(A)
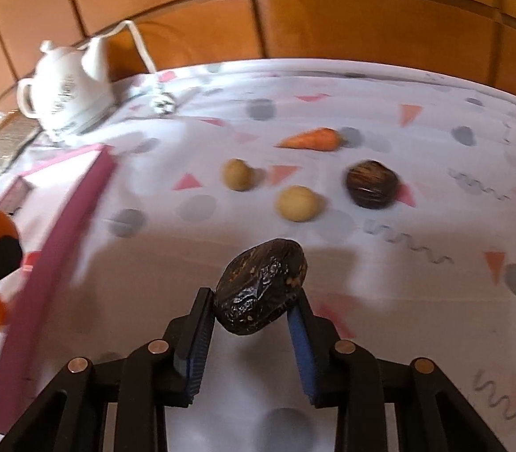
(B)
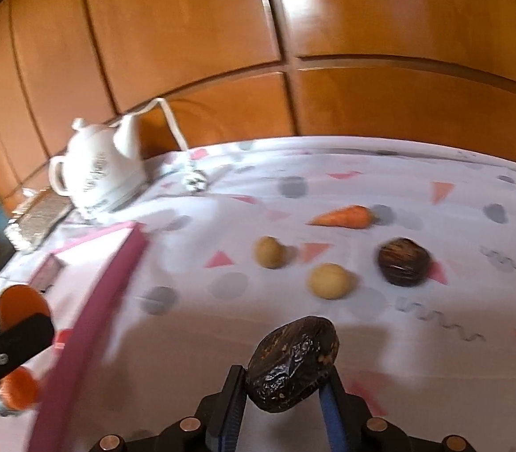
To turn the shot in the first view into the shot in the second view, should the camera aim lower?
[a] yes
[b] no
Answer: b
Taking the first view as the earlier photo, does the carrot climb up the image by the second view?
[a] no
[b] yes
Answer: a
